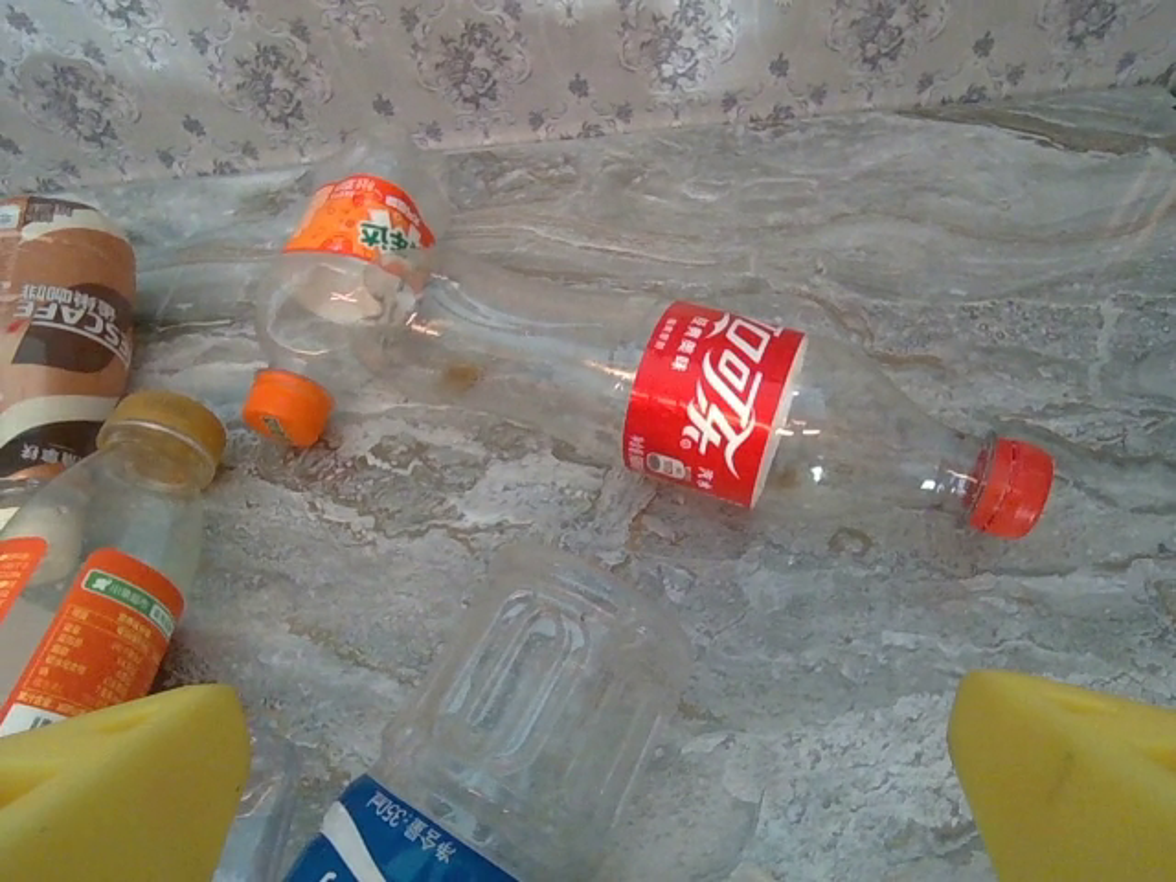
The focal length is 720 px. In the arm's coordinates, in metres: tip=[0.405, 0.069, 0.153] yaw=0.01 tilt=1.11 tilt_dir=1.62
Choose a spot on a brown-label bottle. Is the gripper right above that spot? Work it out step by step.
Brown-label bottle: pixel (67, 261)
Where the gripper would land: (643, 864)
Error right in the image ~ -0.224 m
Error up in the image ~ 0.212 m
Image right, in the arm's axes = (cos(yaw), sin(yaw)) = (cos(0.01), sin(0.01)) = (1.000, 0.010)
Image up, in the arm's axes = (-sin(yaw), cos(yaw)) = (-0.010, 1.000)
Move = error right * image right + error up * image up = -0.224 * (1.000, 0.010) + 0.212 * (-0.010, 1.000) = (-0.226, 0.210) m
New position = tip + move = (0.405, 0.069) + (-0.226, 0.210) = (0.179, 0.279) m
Distance to move = sqrt((-0.226)**2 + 0.210**2) = 0.309 m
Lined up (within 0.02 m)? 0.309 >= 0.02, so no
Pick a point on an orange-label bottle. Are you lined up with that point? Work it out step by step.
Orange-label bottle: pixel (96, 660)
Where the gripper would land: (643, 864)
Error right in the image ~ -0.149 m
Error up in the image ~ 0.046 m
Image right, in the arm's axes = (cos(yaw), sin(yaw)) = (cos(0.01), sin(0.01)) = (1.000, 0.010)
Image up, in the arm's axes = (-sin(yaw), cos(yaw)) = (-0.010, 1.000)
Move = error right * image right + error up * image up = -0.149 * (1.000, 0.010) + 0.046 * (-0.010, 1.000) = (-0.149, 0.045) m
New position = tip + move = (0.405, 0.069) + (-0.149, 0.045) = (0.256, 0.114) m
Distance to move = sqrt((-0.149)**2 + 0.045**2) = 0.156 m
Lined up (within 0.02 m)? 0.156 >= 0.02, so no
